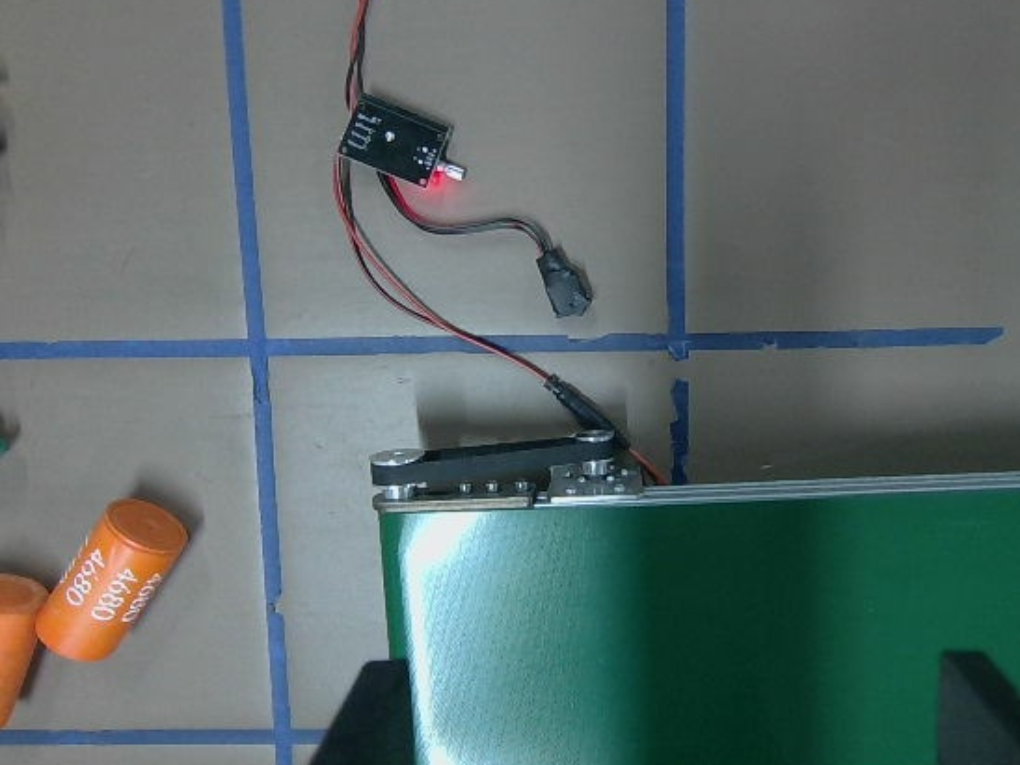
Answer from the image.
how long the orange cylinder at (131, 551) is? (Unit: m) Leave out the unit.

0.094

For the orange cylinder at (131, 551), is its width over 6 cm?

No

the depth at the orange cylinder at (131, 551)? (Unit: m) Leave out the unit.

0.465

